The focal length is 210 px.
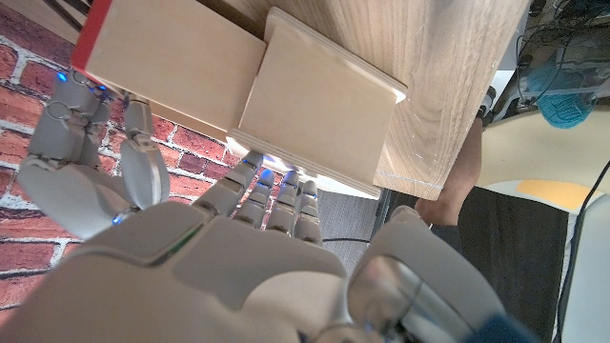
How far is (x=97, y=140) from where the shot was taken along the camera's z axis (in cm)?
22.6

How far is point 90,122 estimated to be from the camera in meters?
0.21

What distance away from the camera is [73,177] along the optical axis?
19.6 cm

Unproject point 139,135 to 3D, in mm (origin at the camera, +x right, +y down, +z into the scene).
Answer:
(-156, -37, 197)

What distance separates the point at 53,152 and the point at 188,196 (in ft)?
1.95

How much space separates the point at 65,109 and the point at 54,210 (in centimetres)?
8.5

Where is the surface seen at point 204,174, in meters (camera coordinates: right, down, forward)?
(-0.383, -0.015, 0.783)

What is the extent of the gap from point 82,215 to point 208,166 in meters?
0.62

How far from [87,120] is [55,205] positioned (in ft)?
0.25

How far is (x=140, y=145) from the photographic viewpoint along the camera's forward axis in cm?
19.6

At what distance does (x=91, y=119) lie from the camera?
0.21 meters

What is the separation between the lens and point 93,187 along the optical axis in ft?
0.65

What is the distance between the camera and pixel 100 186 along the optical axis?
202 mm

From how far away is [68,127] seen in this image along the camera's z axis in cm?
19.5
